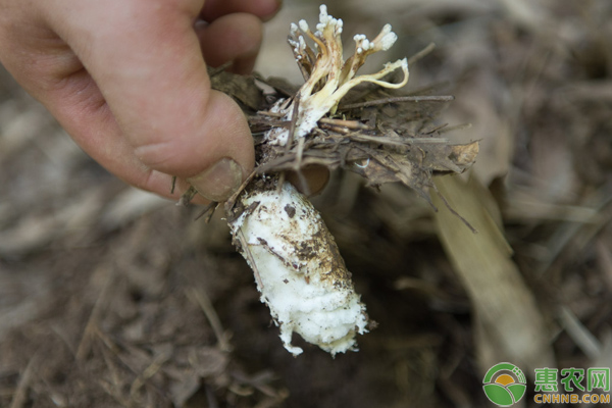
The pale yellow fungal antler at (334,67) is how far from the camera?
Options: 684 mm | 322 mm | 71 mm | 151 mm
151 mm
